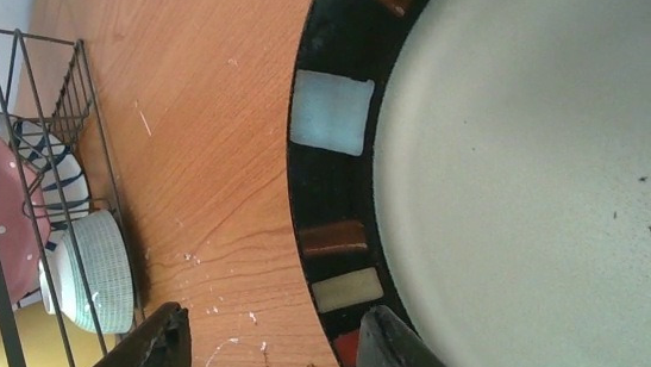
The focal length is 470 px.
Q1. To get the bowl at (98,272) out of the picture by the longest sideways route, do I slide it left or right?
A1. right

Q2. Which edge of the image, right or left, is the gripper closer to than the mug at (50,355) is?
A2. right

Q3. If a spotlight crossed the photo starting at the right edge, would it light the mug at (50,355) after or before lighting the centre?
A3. after

